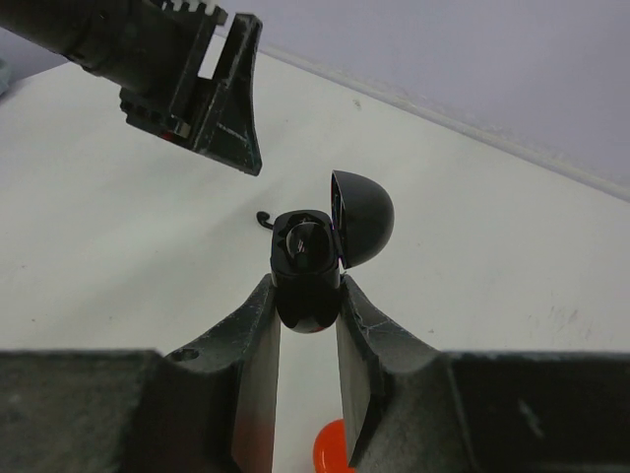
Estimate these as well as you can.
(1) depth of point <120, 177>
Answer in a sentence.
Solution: The camera is 0.474 m from point <120, 177>.
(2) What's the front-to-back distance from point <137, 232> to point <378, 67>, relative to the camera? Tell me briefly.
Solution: Estimated 0.189 m.
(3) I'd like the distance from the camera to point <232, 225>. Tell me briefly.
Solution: About 0.436 m.
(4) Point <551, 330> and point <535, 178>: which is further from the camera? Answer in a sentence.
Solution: Point <535, 178> is farther.
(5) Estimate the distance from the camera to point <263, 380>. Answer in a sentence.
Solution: I'd estimate 0.089 m.
